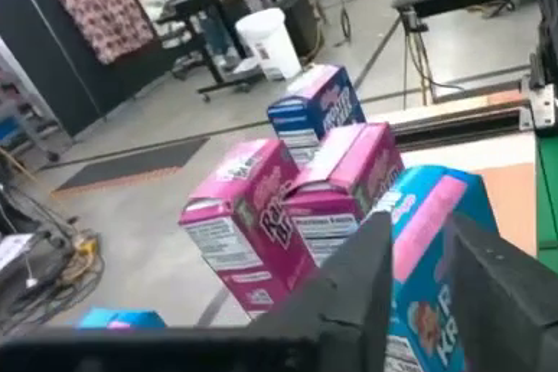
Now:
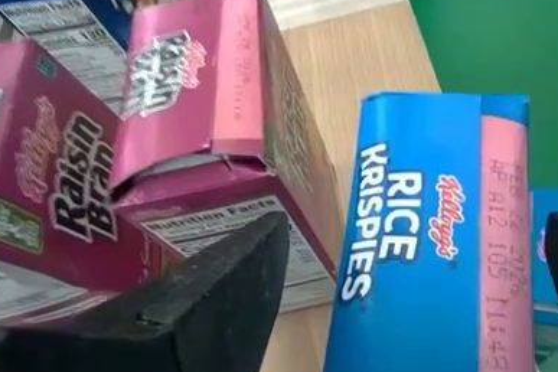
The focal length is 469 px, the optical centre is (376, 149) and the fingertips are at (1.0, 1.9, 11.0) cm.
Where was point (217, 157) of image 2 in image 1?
[329, 187]
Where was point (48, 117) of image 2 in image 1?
[276, 176]
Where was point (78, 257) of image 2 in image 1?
[265, 245]
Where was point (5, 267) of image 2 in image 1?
[235, 228]
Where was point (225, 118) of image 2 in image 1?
[339, 170]
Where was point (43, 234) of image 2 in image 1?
[254, 224]
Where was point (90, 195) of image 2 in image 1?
[281, 220]
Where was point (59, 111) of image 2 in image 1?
[282, 176]
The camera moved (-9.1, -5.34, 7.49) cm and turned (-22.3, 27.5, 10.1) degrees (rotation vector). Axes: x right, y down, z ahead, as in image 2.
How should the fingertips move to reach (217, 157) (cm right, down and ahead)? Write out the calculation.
Match in image 1: (329, 187)
Lens distortion: small
Corrected for the turn = (329, 187) rotated by (22.3, -27.5, -10.1) degrees = (49, 20)
Parallax in x = 49 − 217 = -168 px
Pixels from centre = 49 − 376 = -327 px
Depth = (focal length × move right − pixels from centre × move ahead) ÷ parallax = (469 × (-9.1) − (-327) × 7.49) ÷ (-168) = (-4267.9 − (-2449.23)) ÷ (-168) = -1818.67 ÷ (-168) = 10.8 cm
Right of the camera = (x − centre x) × depth ÷ focal length = (217 − 376) × 10.8 ÷ 469 = -3.7 cm
Down from the camera = (y − centre y) × depth ÷ focal length = (157 − 149) × 10.8 ÷ 469 = 0.2 cm
From the fingertips = (right, down, depth) − fingertips = (-3.7, 0.2, 10.8) − (1.0, 1.9, 11.0) = (-4.7, -1.7, -0.2) cm
If I closed now, would that point be between the fingertips? maybe
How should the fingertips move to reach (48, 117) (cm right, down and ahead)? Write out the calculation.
Match in image 1: (276, 176)
Lens distortion: small
Corrected for the turn = (276, 176) rotated by (22.3, -27.5, -10.1) degrees = (-38, 14)
Parallax in y = 14 − 117 = -103 px
Pixels from centre = 14 − 149 = -135 px
Depth = (focal length × move down − pixels from centre × move ahead) ÷ parallax = (469 × (-5.34) − (-135) × 7.49) ÷ (-103) = (-2504.46 − (-1011.15)) ÷ (-103) = -1493.31 ÷ (-103) = 14.5 cm
Right of the camera ≈ -10.3 cm
Down from the camera ≈ -1.0 cm
From the fingertips = (right, down, depth) − fingertips = (-10.3, -1.0, 14.5) − (1.0, 1.9, 11.0) = (-11.3, -2.9, 3.5) cm
If I closed now, would that point be between the fingertips? no
